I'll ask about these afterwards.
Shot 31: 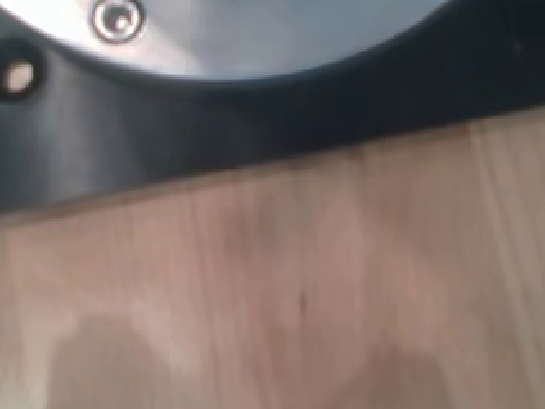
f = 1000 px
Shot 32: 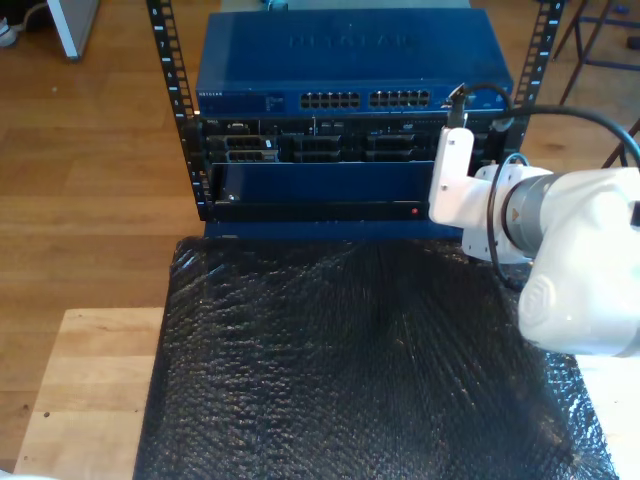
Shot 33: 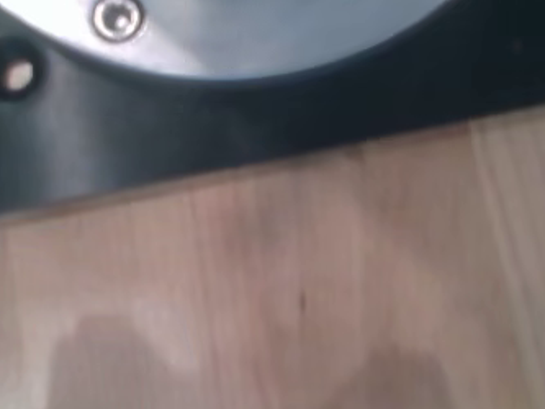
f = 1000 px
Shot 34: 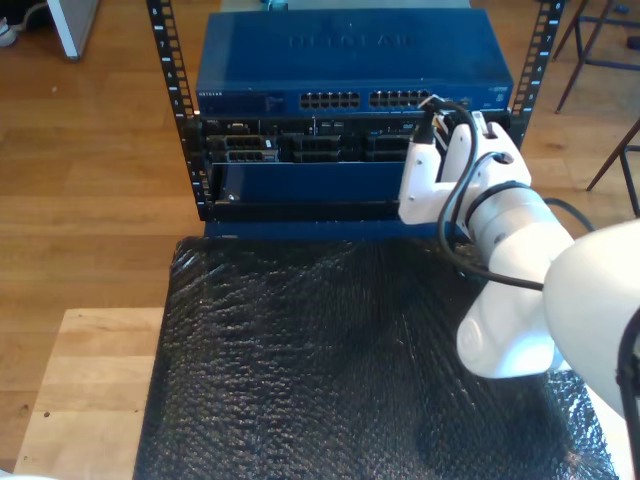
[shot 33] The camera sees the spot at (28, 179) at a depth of 6.9 inches.
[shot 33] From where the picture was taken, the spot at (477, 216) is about 6.8 inches away.
